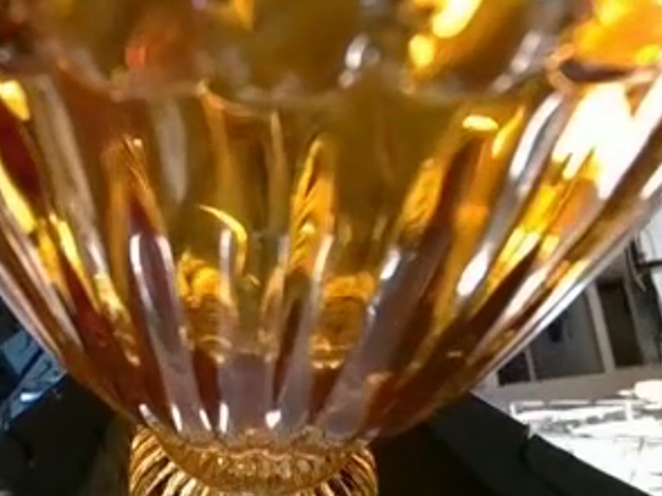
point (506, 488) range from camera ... 6.7 centimeters
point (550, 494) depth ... 6.5 centimeters
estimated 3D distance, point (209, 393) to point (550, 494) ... 3.1 centimeters
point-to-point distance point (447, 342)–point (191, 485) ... 3.2 centimeters
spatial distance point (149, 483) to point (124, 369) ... 1.8 centimeters
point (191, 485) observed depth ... 8.0 centimeters
